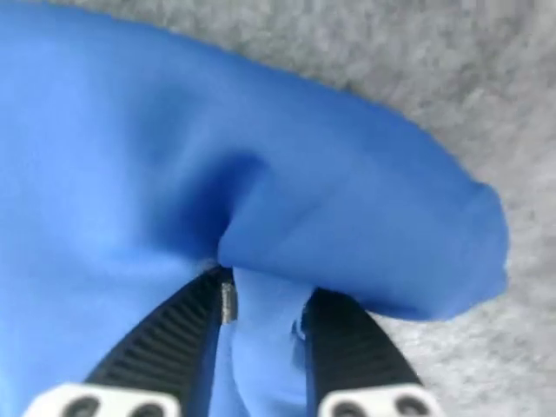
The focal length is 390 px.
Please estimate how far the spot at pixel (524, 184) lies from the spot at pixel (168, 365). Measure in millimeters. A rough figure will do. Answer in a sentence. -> The segment joining the spot at pixel (524, 184) and the spot at pixel (168, 365) has a length of 99 millimetres.
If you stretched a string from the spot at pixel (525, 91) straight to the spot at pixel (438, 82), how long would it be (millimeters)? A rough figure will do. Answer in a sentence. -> The real-world distance between the spot at pixel (525, 91) and the spot at pixel (438, 82) is approximately 21 millimetres.
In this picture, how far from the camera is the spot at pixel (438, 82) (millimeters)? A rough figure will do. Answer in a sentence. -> The camera sees the spot at pixel (438, 82) at a depth of 94 millimetres.
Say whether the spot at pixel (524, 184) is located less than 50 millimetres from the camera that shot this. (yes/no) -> no
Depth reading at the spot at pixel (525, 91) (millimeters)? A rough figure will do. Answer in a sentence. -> Looking through the camera, the spot at pixel (525, 91) is about 95 millimetres away.
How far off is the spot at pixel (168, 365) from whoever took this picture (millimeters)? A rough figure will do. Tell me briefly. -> The depth of the spot at pixel (168, 365) is 85 millimetres.
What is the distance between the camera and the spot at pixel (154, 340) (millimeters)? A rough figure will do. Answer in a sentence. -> The picture puts the spot at pixel (154, 340) at a depth of 91 millimetres.
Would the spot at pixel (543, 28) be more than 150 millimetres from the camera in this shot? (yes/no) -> no
